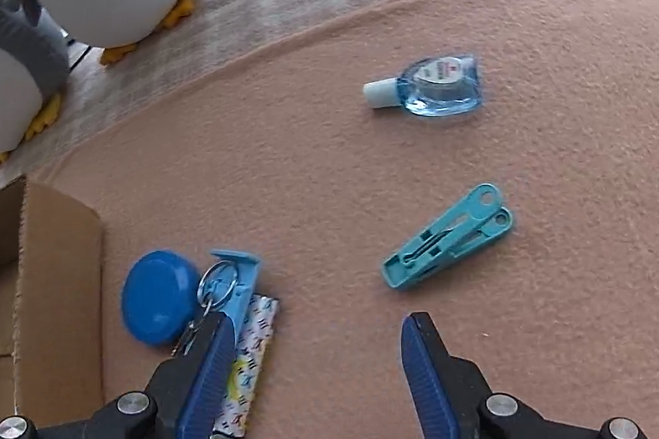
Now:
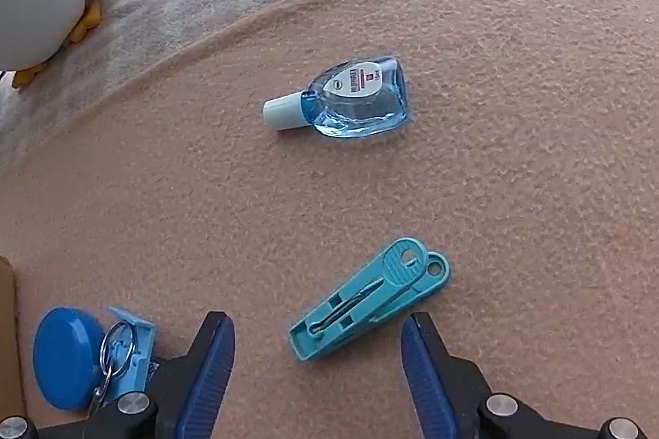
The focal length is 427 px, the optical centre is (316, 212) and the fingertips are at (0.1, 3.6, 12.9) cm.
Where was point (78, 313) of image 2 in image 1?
[175, 257]
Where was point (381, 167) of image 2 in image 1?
[458, 141]
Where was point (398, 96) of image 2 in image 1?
[473, 86]
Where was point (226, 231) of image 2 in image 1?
[326, 187]
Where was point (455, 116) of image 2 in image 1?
[517, 105]
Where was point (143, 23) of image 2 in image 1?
[239, 15]
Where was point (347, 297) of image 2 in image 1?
[435, 232]
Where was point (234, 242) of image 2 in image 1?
[332, 196]
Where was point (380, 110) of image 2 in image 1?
[459, 95]
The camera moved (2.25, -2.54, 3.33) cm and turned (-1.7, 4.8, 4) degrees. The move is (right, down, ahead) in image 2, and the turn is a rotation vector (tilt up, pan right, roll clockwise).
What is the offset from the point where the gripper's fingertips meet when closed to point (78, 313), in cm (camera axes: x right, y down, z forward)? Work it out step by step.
Same point in image 1: (175, 257)
Lens distortion: too large to triangulate
Estimated depth ≈ 17.1 cm
Right of the camera ≈ -11.0 cm
Down from the camera ≈ 4.7 cm
From the fingertips = (right, down, depth) - fingertips = (-11.0, 4.7, 17.1) - (0.1, 3.6, 12.9) = (-11.1, 1.1, 4.2) cm
Would the fingertips close on that exact spot? no
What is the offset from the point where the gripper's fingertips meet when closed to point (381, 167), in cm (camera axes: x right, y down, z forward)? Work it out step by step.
Same point in image 1: (458, 141)
Lens distortion: too large to triangulate
Estimated depth ≈ 15.4 cm
Right of the camera = (x - centre x) · depth / focal length = (381 - 316) · 15.4 / 427 = 2.3 cm
Down from the camera = (y - centre y) · depth / focal length = (167 - 212) · 15.4 / 427 = -1.6 cm
From the fingertips = (right, down, depth) - fingertips = (2.3, -1.6, 15.4) - (0.1, 3.6, 12.9) = (2.2, -5.2, 2.5) cm
Would the fingertips close on that exact spot? no
